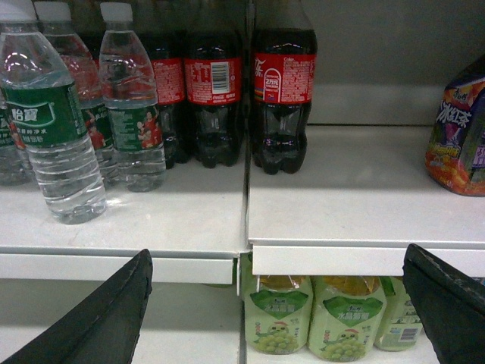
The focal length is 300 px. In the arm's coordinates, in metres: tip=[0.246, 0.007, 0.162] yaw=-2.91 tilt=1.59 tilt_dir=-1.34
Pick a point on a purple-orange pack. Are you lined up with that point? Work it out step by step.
Purple-orange pack: pixel (458, 136)
Going straight down, the gripper lands: below the picture
Error right in the picture ≈ 0.243 m
Error up in the picture ≈ 0.276 m
Picture right, in the arm's axes = (cos(yaw), sin(yaw)) = (cos(-2.91), sin(-2.91)) = (-0.973, -0.230)
Picture up, in the arm's axes = (-sin(yaw), cos(yaw)) = (0.230, -0.973)
Move = error right · picture right + error up · picture up = 0.243 · (-0.973, -0.230) + 0.276 · (0.230, -0.973) = (-0.173, -0.324) m
Goal = tip + move = (0.246, 0.007) + (-0.173, -0.324) = (0.073, -0.317) m
Distance to move = √((-0.173)² + (-0.324)²) = 0.367 m
Lined up (within 0.02 m)? 0.367 ≥ 0.02, so no
